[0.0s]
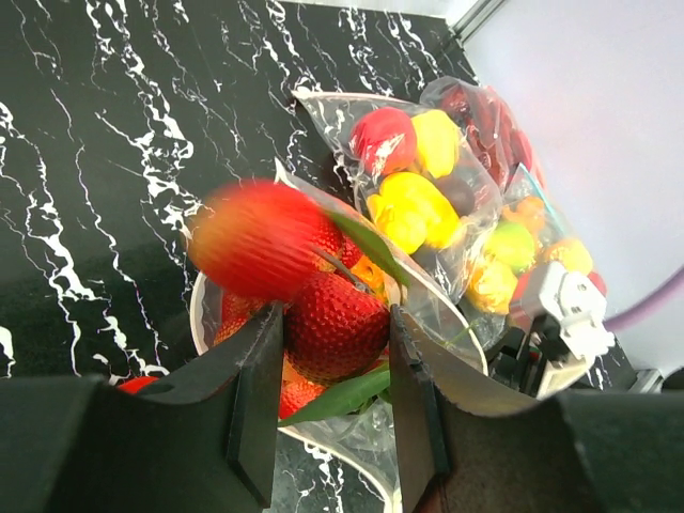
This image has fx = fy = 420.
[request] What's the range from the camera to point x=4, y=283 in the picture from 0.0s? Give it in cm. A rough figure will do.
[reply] Seen from the camera, point x=4, y=283 in the picture from 0.0s lies at a depth of 31 cm.
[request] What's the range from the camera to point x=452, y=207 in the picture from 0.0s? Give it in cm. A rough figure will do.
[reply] Point x=452, y=207 in the picture from 0.0s has a depth from the camera of 52 cm.
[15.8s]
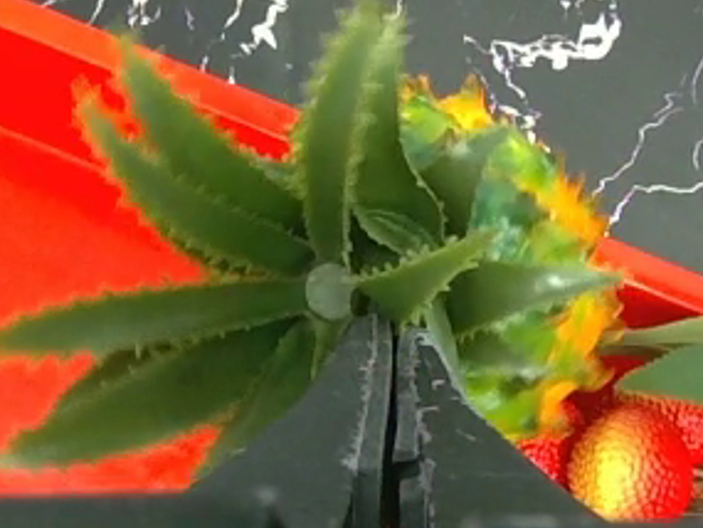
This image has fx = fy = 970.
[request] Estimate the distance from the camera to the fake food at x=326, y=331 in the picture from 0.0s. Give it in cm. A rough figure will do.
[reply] The fake food at x=326, y=331 in the picture from 0.0s is at a depth of 13 cm.
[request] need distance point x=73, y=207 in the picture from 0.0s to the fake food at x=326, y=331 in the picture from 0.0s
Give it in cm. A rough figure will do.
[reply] Between point x=73, y=207 in the picture from 0.0s and the fake food at x=326, y=331 in the picture from 0.0s, the distance is 32 cm.
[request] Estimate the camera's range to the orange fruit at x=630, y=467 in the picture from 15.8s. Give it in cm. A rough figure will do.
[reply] The orange fruit at x=630, y=467 in the picture from 15.8s appears at a camera distance of 28 cm.
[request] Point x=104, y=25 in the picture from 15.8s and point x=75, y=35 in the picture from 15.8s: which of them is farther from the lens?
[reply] Between point x=104, y=25 in the picture from 15.8s and point x=75, y=35 in the picture from 15.8s, the one lying at greater depth is point x=104, y=25 in the picture from 15.8s.
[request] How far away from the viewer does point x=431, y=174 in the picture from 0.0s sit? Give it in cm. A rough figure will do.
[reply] The z-distance from the camera to point x=431, y=174 in the picture from 0.0s is 54 cm.
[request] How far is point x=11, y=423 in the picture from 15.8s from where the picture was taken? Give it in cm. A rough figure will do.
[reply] Looking through the camera, point x=11, y=423 in the picture from 15.8s is about 36 cm away.
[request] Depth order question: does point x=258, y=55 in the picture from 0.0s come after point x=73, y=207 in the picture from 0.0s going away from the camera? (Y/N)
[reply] Y
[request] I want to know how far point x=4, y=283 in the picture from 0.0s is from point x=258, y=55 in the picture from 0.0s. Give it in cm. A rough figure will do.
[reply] From point x=4, y=283 in the picture from 0.0s to point x=258, y=55 in the picture from 0.0s it is 37 cm.
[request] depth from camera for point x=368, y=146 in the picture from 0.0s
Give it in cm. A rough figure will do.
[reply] The z-distance from the camera to point x=368, y=146 in the picture from 0.0s is 48 cm.
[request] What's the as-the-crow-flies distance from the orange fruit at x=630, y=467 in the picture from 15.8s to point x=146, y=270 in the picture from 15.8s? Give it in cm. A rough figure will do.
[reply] From the orange fruit at x=630, y=467 in the picture from 15.8s to point x=146, y=270 in the picture from 15.8s it is 20 cm.
